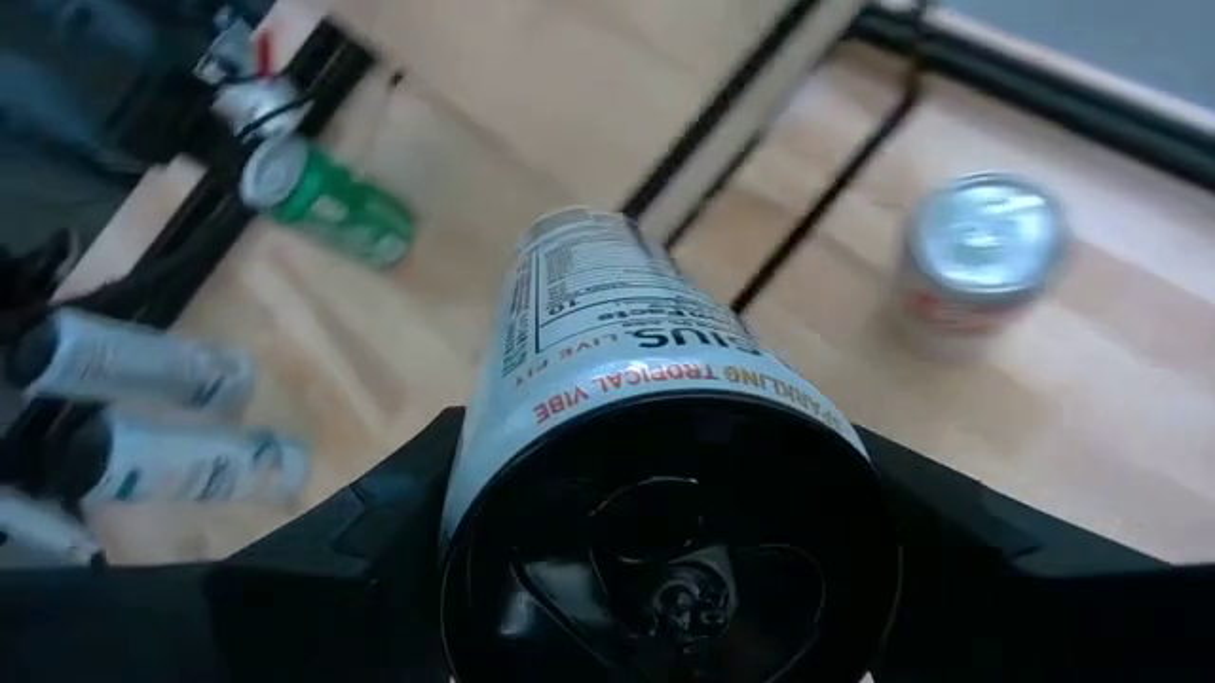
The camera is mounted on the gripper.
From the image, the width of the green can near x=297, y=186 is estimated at 5.5 centimeters.
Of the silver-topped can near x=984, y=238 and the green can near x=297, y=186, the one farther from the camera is the green can.
